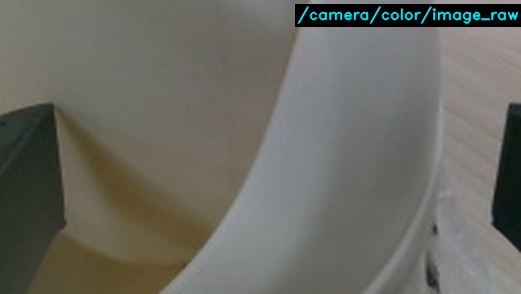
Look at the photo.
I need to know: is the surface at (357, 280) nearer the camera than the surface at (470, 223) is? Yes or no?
yes
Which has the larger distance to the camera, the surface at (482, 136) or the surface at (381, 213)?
Comparing how far the surface at (482, 136) and the surface at (381, 213) are from the camera, the farther is the surface at (482, 136).
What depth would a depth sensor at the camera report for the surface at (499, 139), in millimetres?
The surface at (499, 139) is at a depth of 258 mm.
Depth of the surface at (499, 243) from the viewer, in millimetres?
The depth of the surface at (499, 243) is 232 mm.
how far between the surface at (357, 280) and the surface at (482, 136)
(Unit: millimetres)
The surface at (482, 136) lies at a distance from the surface at (357, 280) of about 197 mm.
